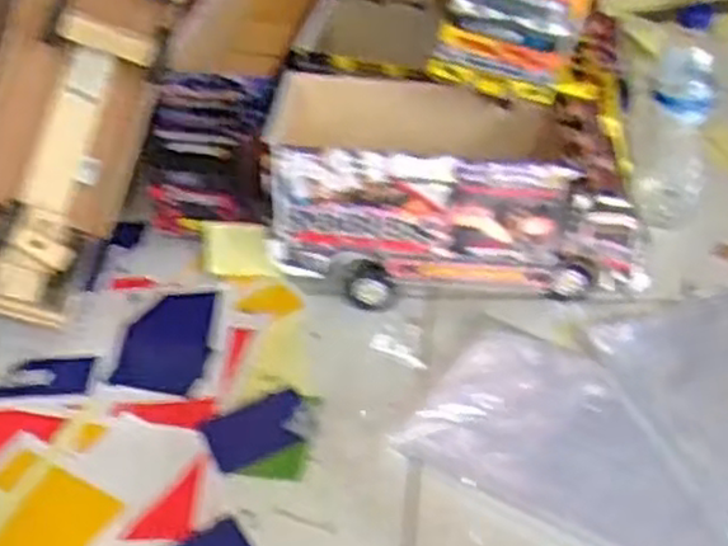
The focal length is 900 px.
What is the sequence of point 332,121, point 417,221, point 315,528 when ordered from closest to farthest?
1. point 315,528
2. point 417,221
3. point 332,121

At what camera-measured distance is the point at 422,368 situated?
2.546ft

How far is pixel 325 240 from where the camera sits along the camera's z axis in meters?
0.79

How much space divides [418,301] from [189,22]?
0.43 meters

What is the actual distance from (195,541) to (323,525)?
0.10 metres

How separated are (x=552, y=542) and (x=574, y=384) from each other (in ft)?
0.50

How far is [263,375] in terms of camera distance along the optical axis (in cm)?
78.7

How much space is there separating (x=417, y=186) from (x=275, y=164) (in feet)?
0.39

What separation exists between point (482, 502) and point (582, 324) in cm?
21.1

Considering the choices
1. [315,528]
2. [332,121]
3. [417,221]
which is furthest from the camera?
[332,121]

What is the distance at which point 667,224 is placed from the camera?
89.1 centimetres

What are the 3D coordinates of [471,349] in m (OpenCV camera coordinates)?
(0.095, 0.068, 0.792)

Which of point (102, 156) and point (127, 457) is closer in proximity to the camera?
point (127, 457)

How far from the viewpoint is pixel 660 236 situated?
886mm

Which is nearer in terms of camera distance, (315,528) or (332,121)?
(315,528)

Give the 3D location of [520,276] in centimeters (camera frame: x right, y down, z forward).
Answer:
(14.1, 0.3, 80.6)

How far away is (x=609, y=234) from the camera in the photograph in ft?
2.61

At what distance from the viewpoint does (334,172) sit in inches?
29.04

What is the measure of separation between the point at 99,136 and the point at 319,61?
214mm

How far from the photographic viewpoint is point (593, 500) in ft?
2.22

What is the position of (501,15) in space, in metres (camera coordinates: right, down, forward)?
(0.109, -0.204, 0.712)

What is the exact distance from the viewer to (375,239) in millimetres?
792

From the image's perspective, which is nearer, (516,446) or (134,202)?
(516,446)
